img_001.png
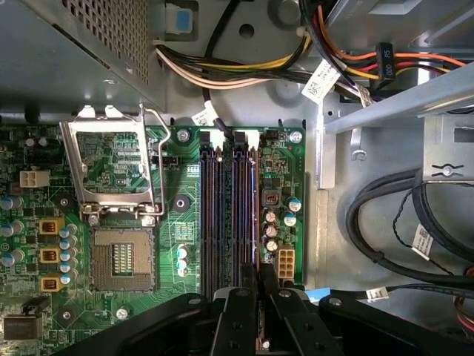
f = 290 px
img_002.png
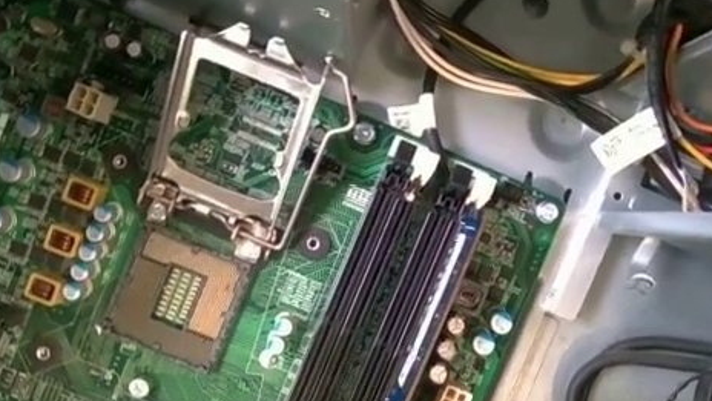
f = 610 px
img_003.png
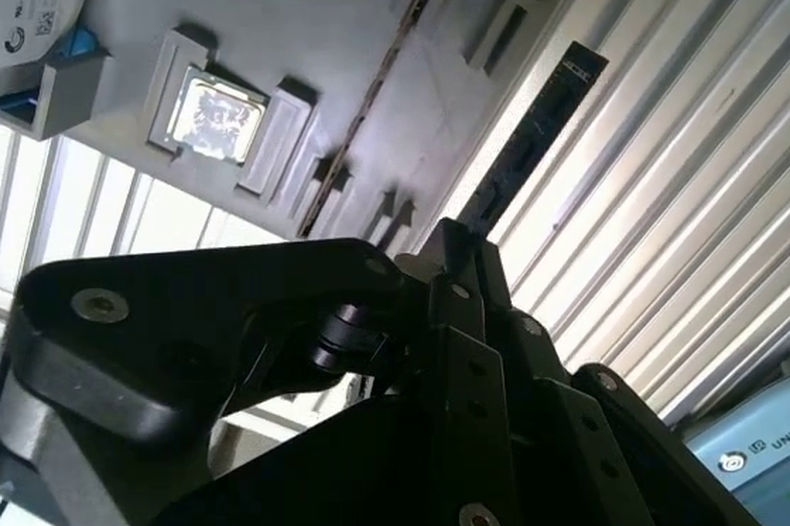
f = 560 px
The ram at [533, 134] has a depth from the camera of 14.1 centimetres.
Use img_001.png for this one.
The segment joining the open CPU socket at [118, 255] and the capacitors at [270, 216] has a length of 10.1 centimetres.
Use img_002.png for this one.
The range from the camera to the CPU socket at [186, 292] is 21.8 centimetres.
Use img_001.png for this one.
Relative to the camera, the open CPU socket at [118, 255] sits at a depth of 18.8 centimetres.
